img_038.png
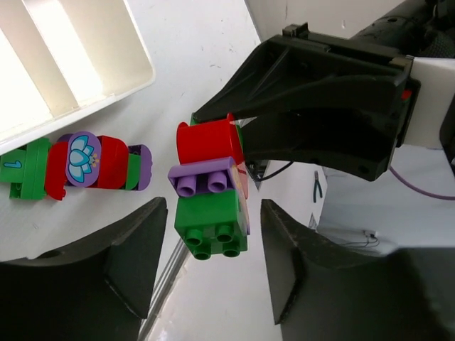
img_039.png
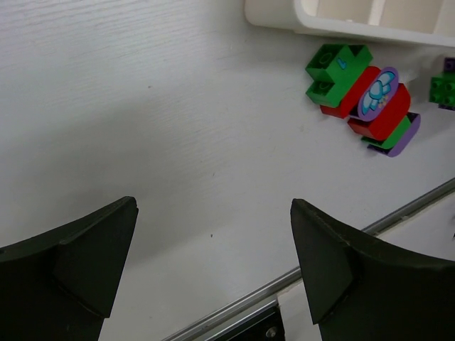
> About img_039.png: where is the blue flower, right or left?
Right
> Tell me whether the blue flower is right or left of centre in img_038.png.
Left
